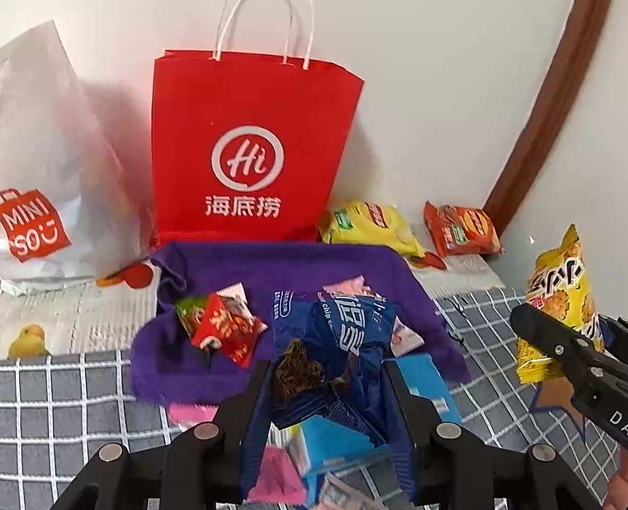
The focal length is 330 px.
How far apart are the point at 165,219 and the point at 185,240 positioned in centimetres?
4.0

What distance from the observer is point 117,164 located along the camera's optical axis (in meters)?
0.35

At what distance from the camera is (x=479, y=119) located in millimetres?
535

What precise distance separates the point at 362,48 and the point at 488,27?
243mm

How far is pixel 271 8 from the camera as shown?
33.0cm

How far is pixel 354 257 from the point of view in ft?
1.58

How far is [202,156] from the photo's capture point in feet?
1.14

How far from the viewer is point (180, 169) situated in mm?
349

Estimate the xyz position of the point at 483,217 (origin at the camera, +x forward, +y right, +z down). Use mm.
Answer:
(644, 368, -88)

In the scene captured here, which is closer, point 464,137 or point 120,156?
point 120,156

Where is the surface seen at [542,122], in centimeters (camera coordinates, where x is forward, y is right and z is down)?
(51.9, 46.7, -29.0)

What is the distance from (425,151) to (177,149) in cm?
42.8

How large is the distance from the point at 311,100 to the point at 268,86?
0.165 ft

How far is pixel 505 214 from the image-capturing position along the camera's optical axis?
26.28 inches

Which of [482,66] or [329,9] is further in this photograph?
[482,66]

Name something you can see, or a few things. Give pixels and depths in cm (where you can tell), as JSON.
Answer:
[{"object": "white wall", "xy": [412, 23], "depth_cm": 38.3}, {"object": "purple towel", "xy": [279, 268], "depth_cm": 44.8}, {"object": "white plastic bag", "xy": [29, 172]}, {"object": "white grid", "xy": [40, 411]}, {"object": "crumpled blue snack packet", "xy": [337, 342], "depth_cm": 11.1}]

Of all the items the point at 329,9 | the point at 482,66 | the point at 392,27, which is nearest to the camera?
the point at 329,9

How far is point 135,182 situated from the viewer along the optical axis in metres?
0.41
